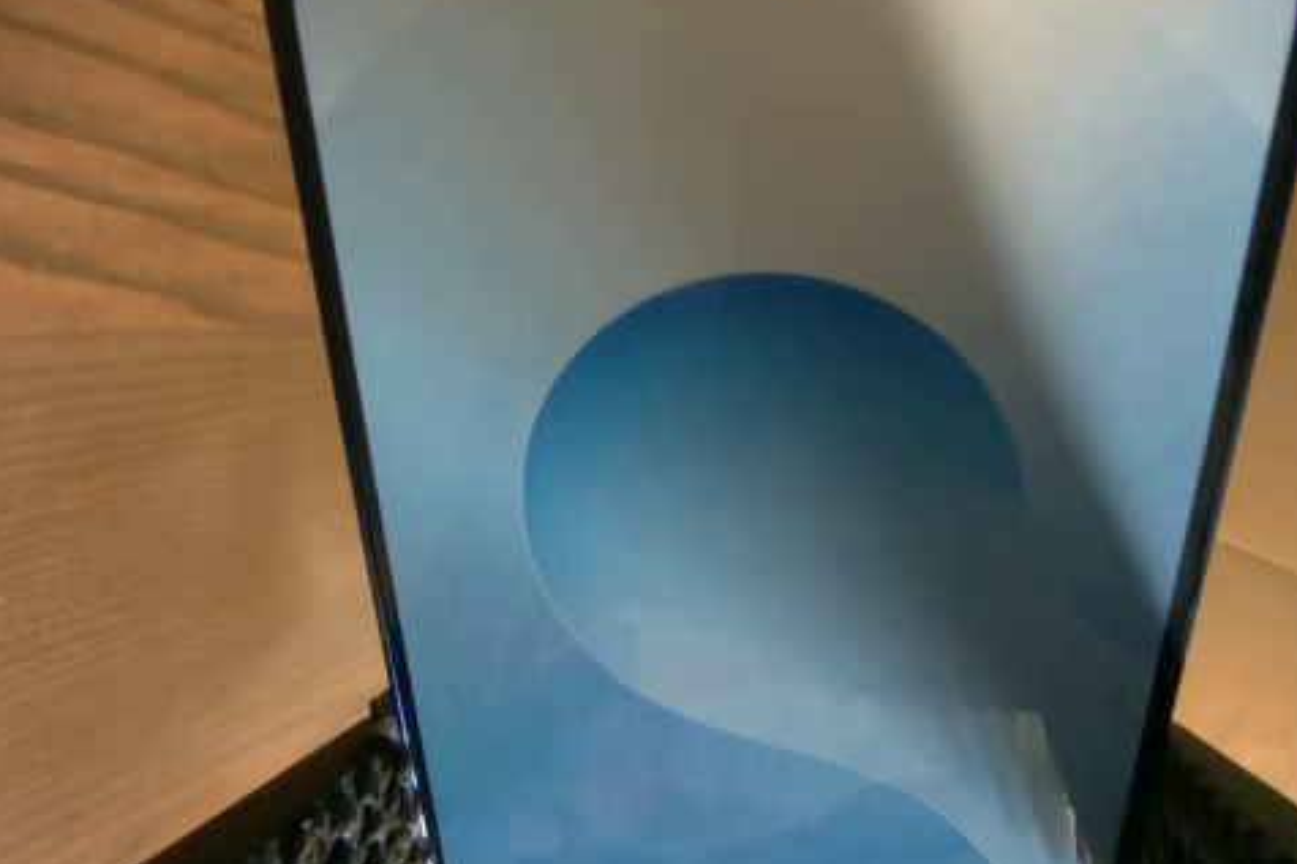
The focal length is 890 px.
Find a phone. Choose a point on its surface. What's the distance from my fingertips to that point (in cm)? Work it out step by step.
Where the fingertips would meet: pixel (769, 769), depth ~ 9.5 cm
Phone: pixel (799, 235), depth ~ 6.9 cm
Ahead = object depth - fingertip depth = 6.9 - 9.5 = -2.6 cm
Right of the fingertips ~ 0.3 cm
Down from the fingertips ~ -5.1 cm
Distance = sqrt(ahead**2 + right**2 + down**2) = sqrt((-2.6)**2 + 0.3**2 + (-5.1)**2) = 5.7 cm
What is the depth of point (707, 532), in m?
0.077
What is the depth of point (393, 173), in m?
0.067
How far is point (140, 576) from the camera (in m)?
0.247
